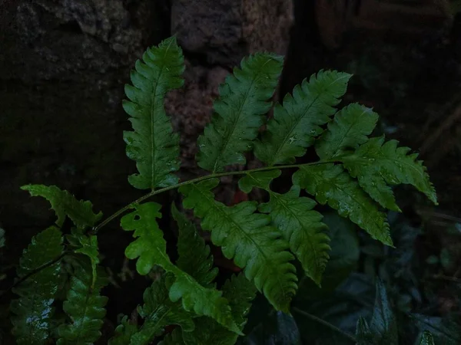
Which is the longer object end to end, the fern leaflet at [154, 116] or the leaf stem at [196, 181]?
=> the leaf stem
Report the depth value at the fern leaflet at [154, 116]. Measure in mm.
=> 335mm
distance camera the leaf stem at [196, 181]
Measure in mm.
=> 348mm
